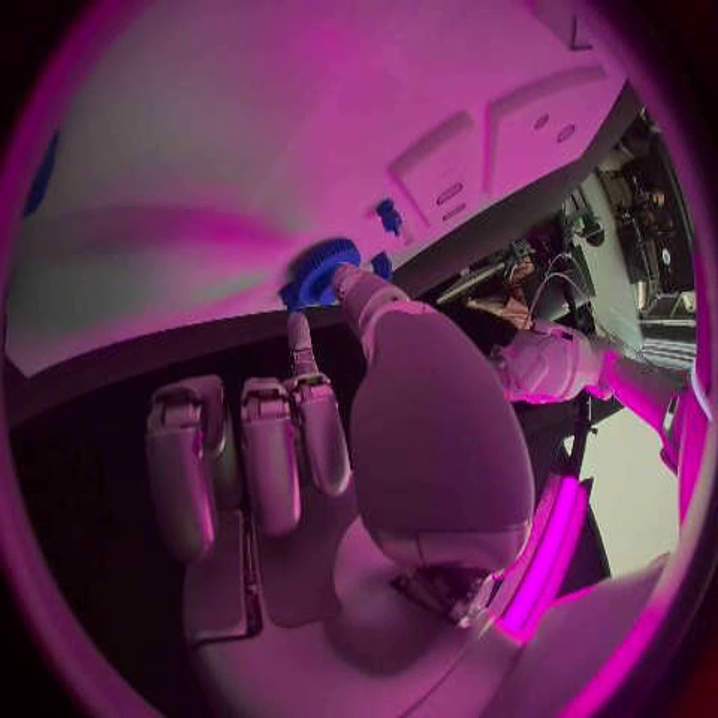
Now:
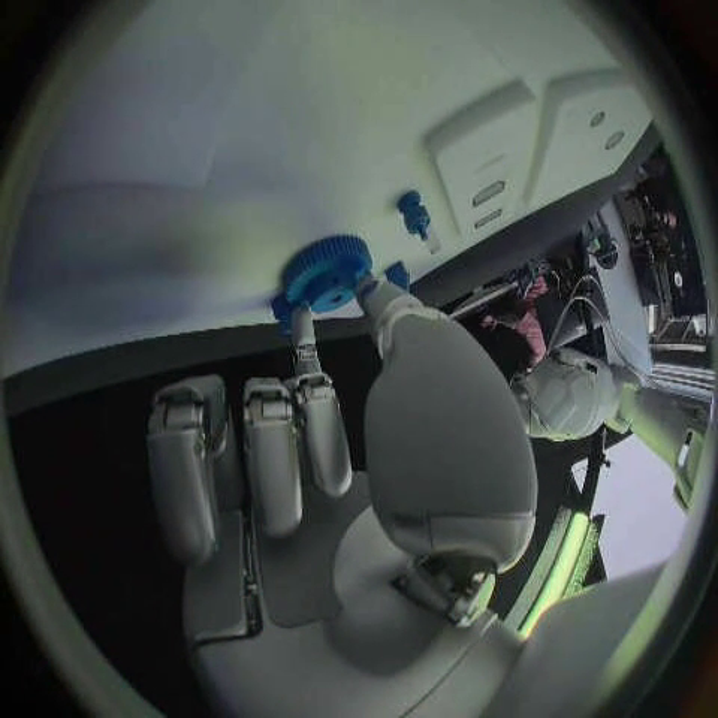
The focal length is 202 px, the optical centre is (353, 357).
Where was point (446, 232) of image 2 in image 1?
[417, 227]
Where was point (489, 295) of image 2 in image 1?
[477, 277]
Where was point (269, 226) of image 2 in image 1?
[278, 236]
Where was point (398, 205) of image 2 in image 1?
[377, 211]
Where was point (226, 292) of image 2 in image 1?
[240, 288]
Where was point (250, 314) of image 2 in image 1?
[256, 307]
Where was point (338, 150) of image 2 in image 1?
[328, 181]
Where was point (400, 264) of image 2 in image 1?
[383, 253]
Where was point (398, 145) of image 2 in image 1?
[371, 172]
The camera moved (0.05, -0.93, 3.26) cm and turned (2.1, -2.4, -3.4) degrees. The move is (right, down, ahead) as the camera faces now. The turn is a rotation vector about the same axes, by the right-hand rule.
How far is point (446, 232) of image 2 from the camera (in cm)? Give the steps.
In image 1: (417, 227)
Lens distortion: too large to triangulate
Depth by eye ≈ 14.4 cm
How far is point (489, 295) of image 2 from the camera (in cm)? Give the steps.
In image 1: (477, 277)
Lens distortion: too large to triangulate
Depth by eye ≈ 118.7 cm
